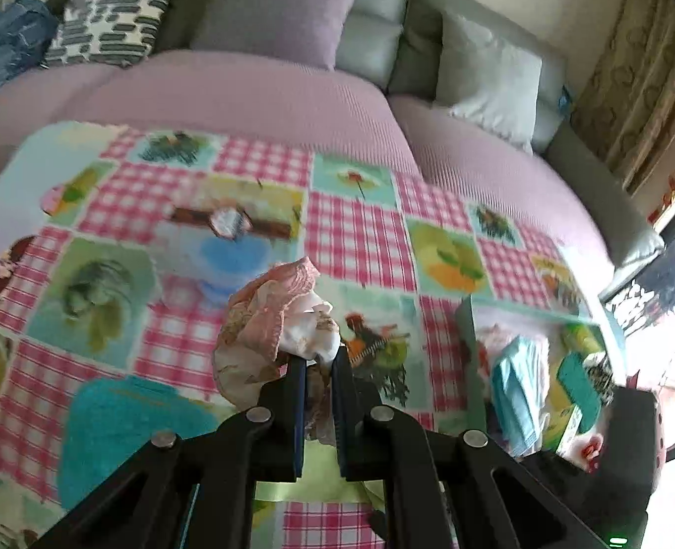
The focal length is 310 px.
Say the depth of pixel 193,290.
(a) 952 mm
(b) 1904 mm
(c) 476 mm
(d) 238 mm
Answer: d
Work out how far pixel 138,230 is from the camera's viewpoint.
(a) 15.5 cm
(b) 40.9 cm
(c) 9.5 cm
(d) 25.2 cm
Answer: d
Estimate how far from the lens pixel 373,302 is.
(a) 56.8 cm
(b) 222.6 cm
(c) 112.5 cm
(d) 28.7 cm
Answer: d
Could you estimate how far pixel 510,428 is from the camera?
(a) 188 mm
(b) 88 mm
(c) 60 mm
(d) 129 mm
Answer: a
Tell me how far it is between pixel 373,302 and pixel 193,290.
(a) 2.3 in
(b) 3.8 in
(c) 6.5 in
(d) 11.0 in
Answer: c
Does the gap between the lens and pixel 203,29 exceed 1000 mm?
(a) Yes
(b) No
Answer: b
